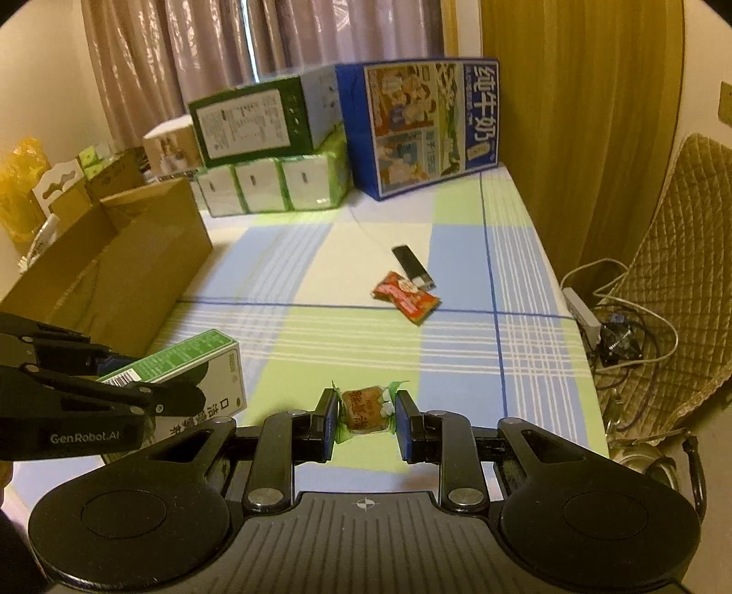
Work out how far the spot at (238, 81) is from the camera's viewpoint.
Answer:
1226 millimeters
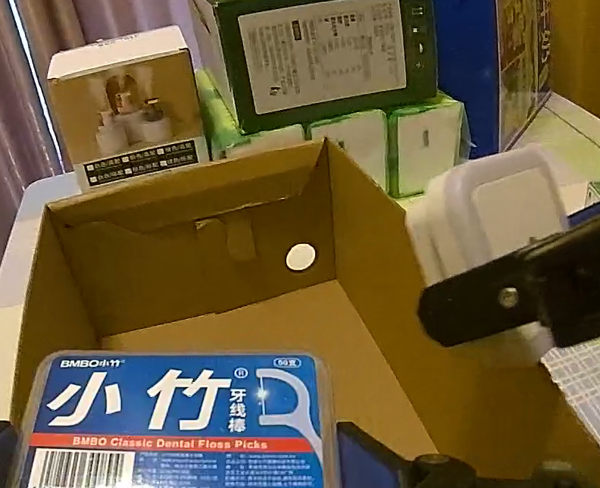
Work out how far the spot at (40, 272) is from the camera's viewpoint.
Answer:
311 millimeters
